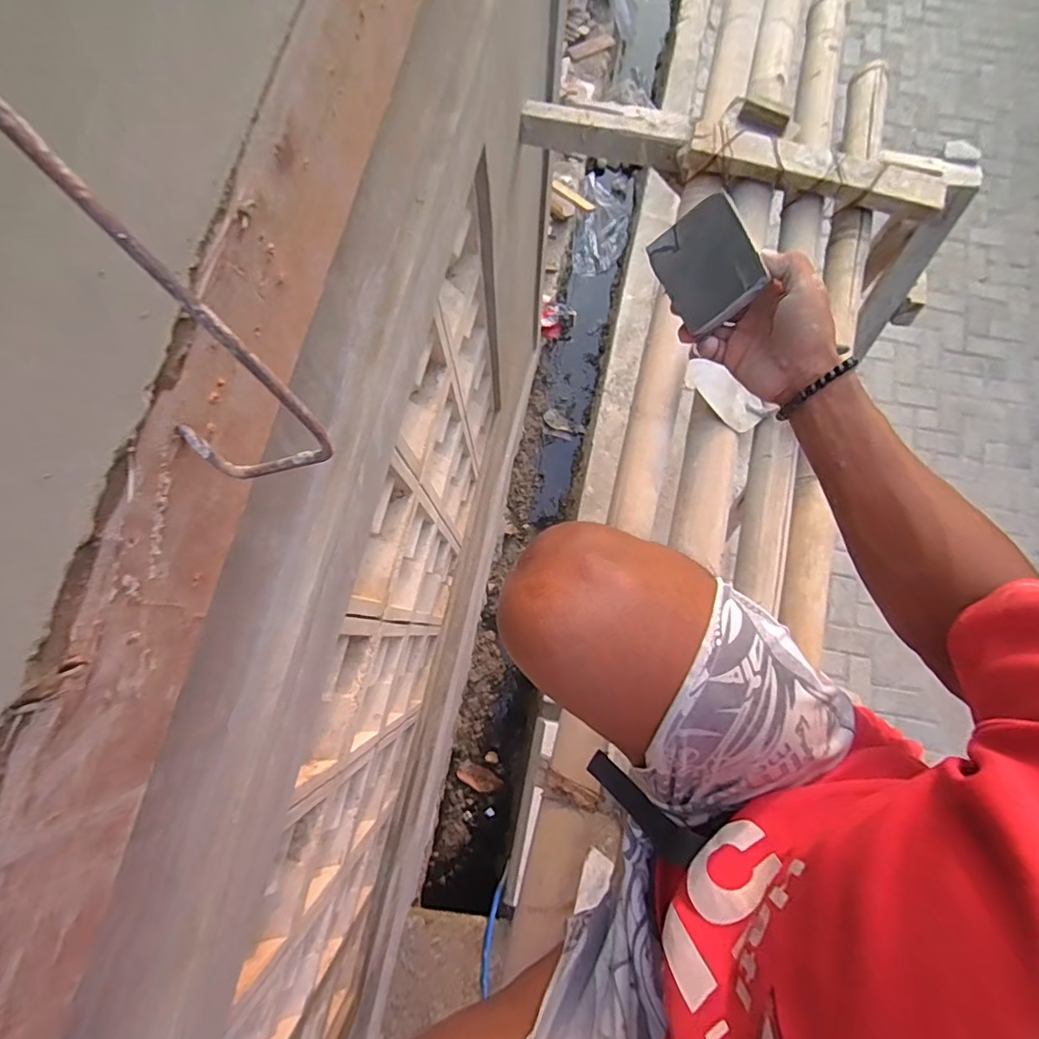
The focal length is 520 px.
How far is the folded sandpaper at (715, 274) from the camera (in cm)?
42.2
